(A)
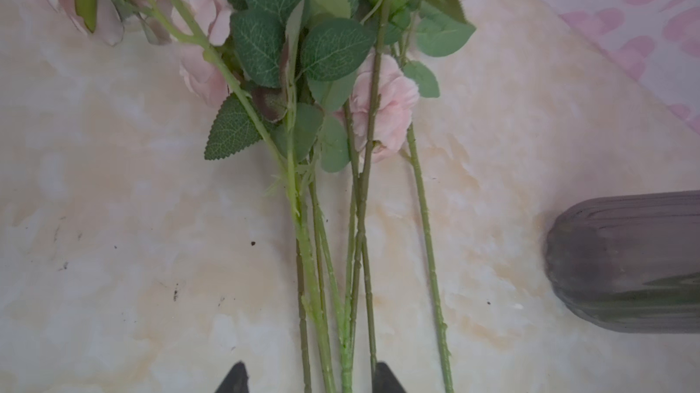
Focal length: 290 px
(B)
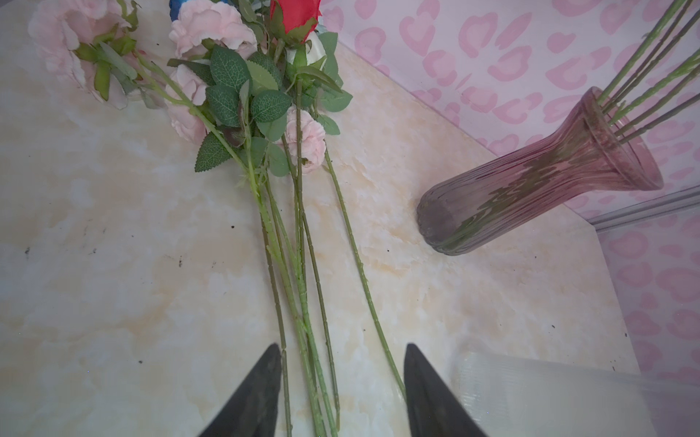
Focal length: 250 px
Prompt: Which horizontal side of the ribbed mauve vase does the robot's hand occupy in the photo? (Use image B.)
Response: Left.

